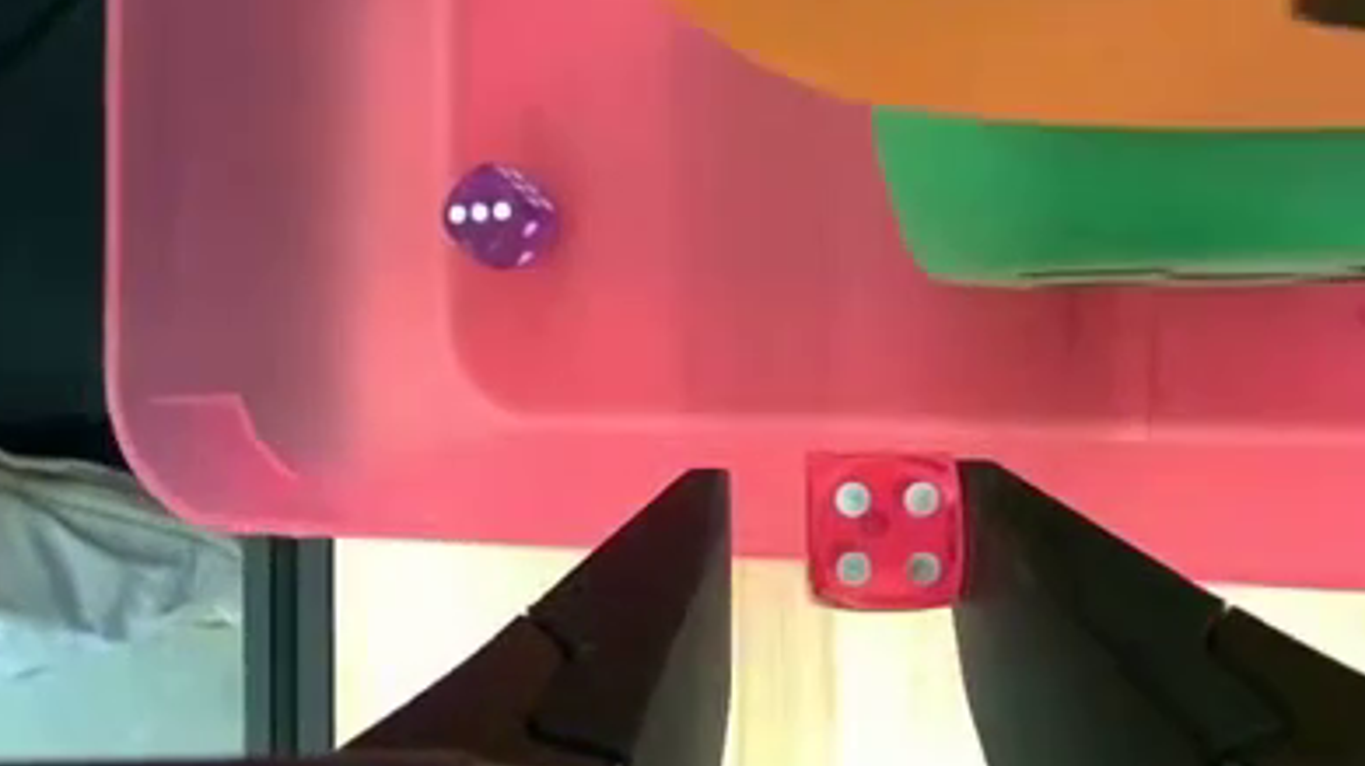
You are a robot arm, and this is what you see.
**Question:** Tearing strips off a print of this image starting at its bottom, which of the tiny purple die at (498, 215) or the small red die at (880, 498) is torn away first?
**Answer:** the small red die

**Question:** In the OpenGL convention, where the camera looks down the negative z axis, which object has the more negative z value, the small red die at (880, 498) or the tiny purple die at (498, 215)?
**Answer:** the tiny purple die

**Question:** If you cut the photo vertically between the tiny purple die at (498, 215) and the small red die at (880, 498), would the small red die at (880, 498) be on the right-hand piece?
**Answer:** yes

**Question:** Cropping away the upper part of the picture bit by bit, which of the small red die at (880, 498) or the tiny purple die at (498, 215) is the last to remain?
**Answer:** the small red die

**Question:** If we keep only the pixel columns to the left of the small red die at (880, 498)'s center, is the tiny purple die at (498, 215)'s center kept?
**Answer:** yes

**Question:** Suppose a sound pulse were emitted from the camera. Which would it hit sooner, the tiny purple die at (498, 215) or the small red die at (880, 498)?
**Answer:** the small red die

